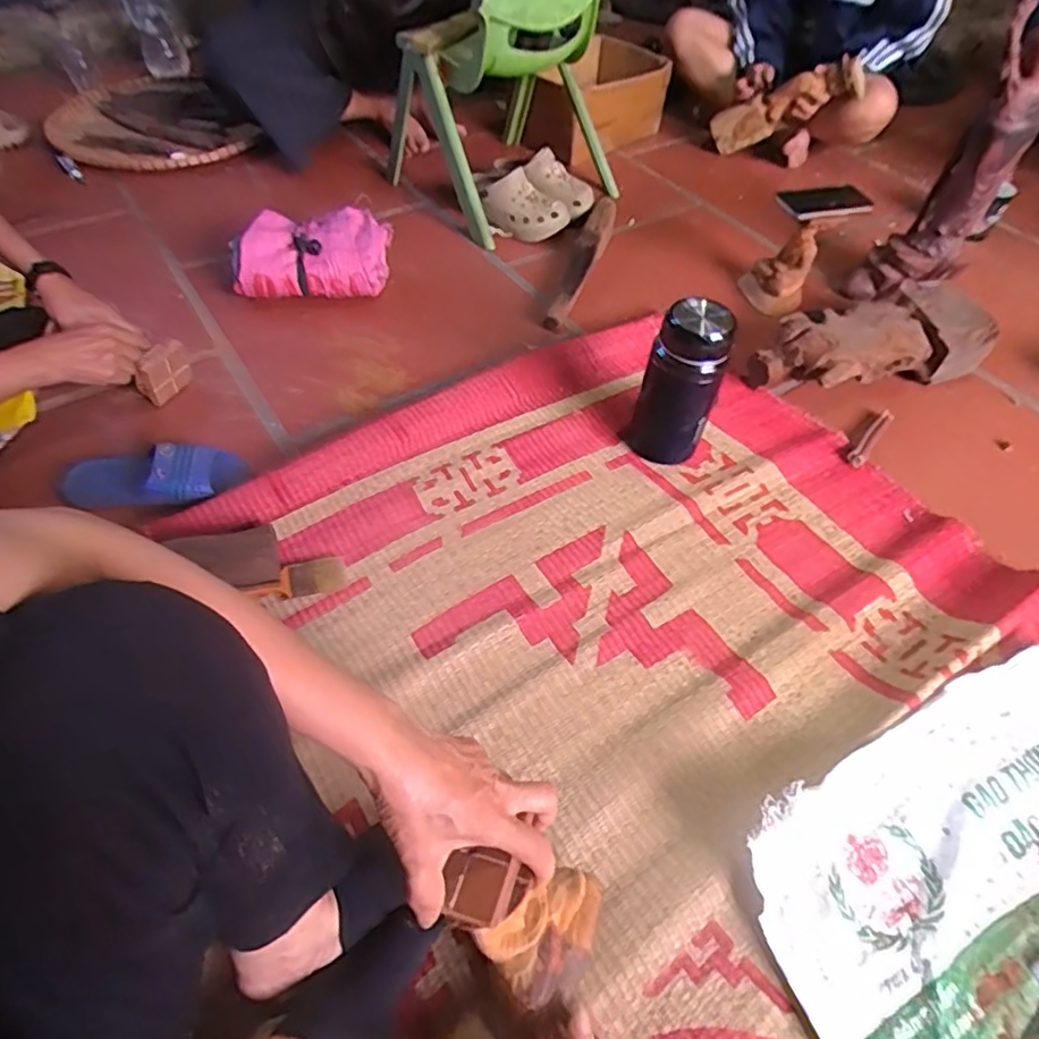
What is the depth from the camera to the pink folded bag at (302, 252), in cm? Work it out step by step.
Opposite edges: (231, 252), (388, 252)
Physical span across the view ≈ 25.8 cm
Apparent span = 388 − 231 = 157 px
Focal length ≈ 640 px
Depth = focal length × physical span ÷ apparent span = 640 × 25.8 ÷ 157 = 105.2 cm
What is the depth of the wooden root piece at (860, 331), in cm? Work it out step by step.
Opposite edges: (755, 352), (994, 344)
Physical span across the view ≈ 37.6 cm
Apparent span = √((994 − 755)² + (352 − 344)²) = 239 px
Depth = focal length × physical span ÷ apparent span = 640 × 37.6 ÷ 239 = 100.7 cm
